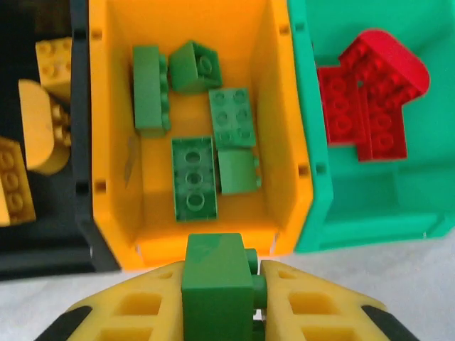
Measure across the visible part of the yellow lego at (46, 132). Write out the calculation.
Real size ~ 6.3 cm
Edges: (42, 88), (51, 173)
Size in the image = sqrt((51 - 42)**2 + (173 - 88)**2) = 85 px
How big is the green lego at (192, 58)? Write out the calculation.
Real size ~ 3.9 cm
Edges: (190, 40), (198, 92)
Size in the image = sqrt((198 - 190)**2 + (92 - 40)**2) = 53 px
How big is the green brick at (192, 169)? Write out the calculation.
Real size ~ 6.1 cm
Edges: (191, 138), (196, 219)
Size in the image = sqrt((196 - 191)**2 + (219 - 138)**2) = 81 px
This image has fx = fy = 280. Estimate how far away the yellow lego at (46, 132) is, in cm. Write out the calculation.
Distance from the camera = focal length * real size / size in the image = 280 * 6.3 / 85 = 20.8 cm
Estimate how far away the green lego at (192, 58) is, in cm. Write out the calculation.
Distance from the camera = focal length * real size / size in the image = 280 * 3.9 / 53 = 20.6 cm
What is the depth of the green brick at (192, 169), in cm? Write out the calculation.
Distance from the camera = focal length * real size / size in the image = 280 * 6.1 / 81 = 21.1 cm
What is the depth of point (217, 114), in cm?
21.1
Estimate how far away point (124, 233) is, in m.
0.164
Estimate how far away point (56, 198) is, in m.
0.221
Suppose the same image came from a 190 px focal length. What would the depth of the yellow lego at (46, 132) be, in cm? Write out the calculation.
Distance from the camera = focal length * real size / size in the image = 190 * 6.3 / 85 = 14.1 cm
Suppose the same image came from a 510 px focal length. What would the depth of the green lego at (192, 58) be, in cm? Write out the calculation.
Distance from the camera = focal length * real size / size in the image = 510 * 3.9 / 53 = 37.5 cm
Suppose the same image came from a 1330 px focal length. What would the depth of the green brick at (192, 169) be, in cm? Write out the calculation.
Distance from the camera = focal length * real size / size in the image = 1330 * 6.1 / 81 = 100.2 cm
